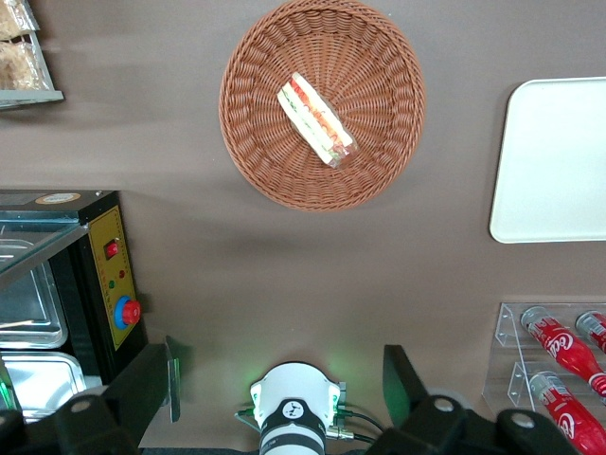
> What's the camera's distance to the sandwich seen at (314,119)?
48.9 centimetres
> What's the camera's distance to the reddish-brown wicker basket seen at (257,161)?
57.4 centimetres
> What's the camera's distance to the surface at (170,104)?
57.6 centimetres
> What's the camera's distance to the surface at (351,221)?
64.2 centimetres
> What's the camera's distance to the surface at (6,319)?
58.8 centimetres
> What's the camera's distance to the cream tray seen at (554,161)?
59.3 centimetres
